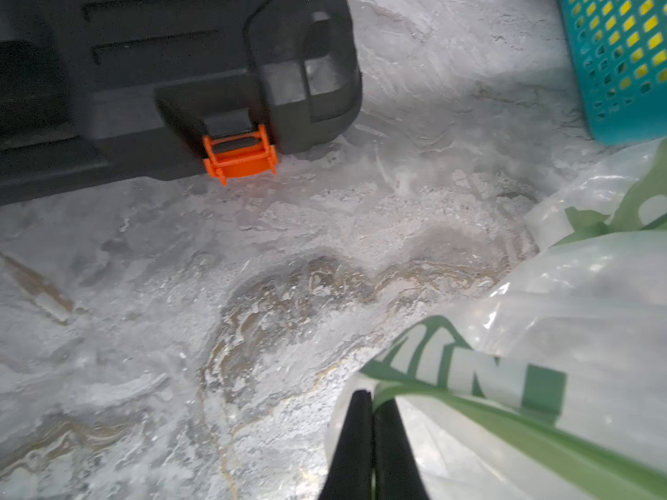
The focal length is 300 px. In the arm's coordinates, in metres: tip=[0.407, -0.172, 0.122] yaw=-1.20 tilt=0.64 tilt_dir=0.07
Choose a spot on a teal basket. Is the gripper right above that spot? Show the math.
Teal basket: pixel (659, 81)
Where the gripper would land: (341, 342)
Offset right in the picture ~ 0.185 m
Offset up in the picture ~ 0.150 m
Picture right, in the arm's axes = (cos(yaw), sin(yaw)) = (cos(-1.20), sin(-1.20)) = (0.362, -0.932)
Picture up, in the arm's axes = (-sin(yaw), cos(yaw)) = (0.932, 0.362)
Move = offset right * picture right + offset up * picture up = 0.185 * (0.362, -0.932) + 0.150 * (0.932, 0.362) = (0.207, -0.118) m
Goal = tip + move = (0.407, -0.172) + (0.207, -0.118) = (0.614, -0.290) m
Distance to move = sqrt(0.207**2 + (-0.118)**2) = 0.238 m
Lined up (within 0.02 m)? 0.238 >= 0.02, so no
